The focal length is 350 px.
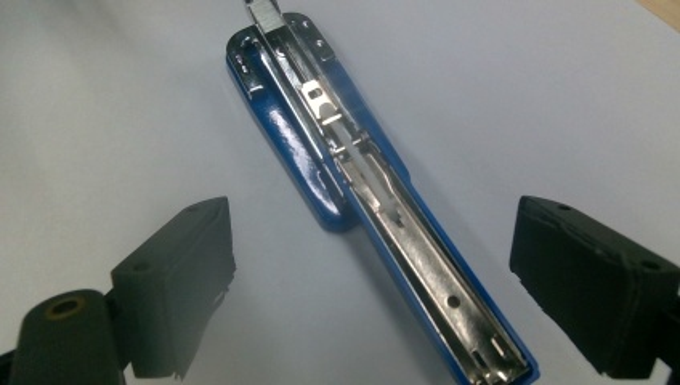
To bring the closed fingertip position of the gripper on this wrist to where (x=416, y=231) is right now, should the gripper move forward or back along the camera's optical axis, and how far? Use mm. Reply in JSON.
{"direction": "forward", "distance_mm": 18}

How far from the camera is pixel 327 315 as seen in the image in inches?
5.98

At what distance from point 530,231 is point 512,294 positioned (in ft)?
0.260

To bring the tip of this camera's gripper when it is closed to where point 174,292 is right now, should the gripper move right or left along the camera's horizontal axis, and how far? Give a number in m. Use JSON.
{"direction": "left", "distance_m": 0.040}

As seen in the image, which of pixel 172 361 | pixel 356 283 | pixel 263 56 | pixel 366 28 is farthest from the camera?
pixel 366 28

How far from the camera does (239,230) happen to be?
0.169 metres

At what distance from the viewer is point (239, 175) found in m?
0.181

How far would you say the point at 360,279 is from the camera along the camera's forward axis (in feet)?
0.516

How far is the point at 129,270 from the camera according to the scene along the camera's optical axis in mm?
62

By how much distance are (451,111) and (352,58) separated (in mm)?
67

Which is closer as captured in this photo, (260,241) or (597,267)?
(597,267)

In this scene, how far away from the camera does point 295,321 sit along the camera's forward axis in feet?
0.496

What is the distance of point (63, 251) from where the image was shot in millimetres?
167

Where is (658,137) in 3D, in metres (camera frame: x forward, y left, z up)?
(0.181, -0.166, 0.029)

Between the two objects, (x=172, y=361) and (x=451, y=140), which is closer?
(x=172, y=361)

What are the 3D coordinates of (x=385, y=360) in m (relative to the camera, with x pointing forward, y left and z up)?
(0.144, -0.019, -0.070)

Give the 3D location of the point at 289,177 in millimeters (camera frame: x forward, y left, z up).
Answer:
(179, 26, 8)

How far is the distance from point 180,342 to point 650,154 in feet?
0.735

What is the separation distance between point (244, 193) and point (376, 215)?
0.247ft

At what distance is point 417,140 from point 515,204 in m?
0.058

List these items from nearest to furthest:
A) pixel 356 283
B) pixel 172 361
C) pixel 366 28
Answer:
pixel 172 361
pixel 356 283
pixel 366 28

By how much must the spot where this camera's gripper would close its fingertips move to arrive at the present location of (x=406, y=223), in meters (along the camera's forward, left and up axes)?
(0.020, -0.017, -0.005)

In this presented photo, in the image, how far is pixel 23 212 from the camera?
17.7cm

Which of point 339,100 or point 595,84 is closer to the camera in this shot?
point 339,100

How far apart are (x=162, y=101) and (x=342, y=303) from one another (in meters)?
0.154

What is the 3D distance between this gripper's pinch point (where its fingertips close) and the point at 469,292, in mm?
46

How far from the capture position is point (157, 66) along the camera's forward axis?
0.700 ft
